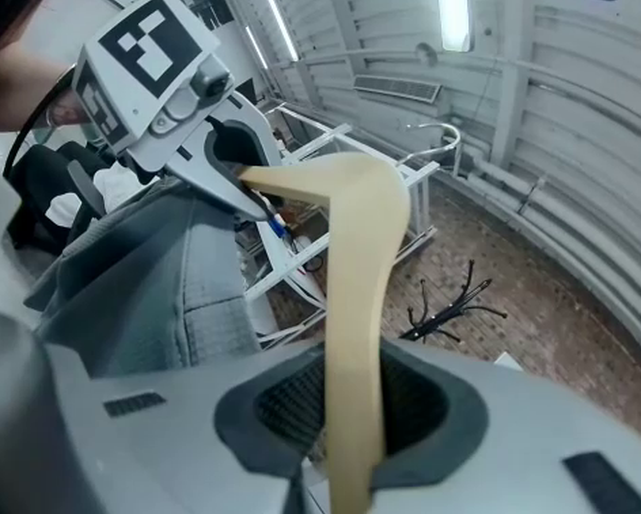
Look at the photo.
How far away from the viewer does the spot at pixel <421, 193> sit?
About 105.0 centimeters.
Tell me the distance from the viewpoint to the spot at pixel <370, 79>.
About 164.3 centimeters.
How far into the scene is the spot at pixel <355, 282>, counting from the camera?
About 10.0 centimeters.
